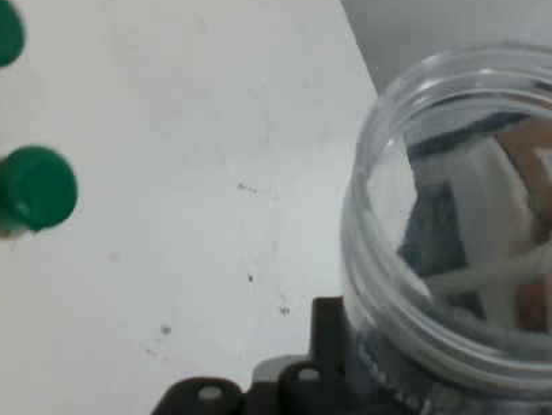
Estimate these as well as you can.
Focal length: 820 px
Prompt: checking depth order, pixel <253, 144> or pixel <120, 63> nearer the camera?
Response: Pixel <120, 63>.

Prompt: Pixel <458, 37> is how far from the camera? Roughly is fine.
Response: 117 cm.

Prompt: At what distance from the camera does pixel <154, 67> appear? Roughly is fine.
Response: 58 cm.

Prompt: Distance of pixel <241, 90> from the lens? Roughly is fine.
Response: 66 cm.

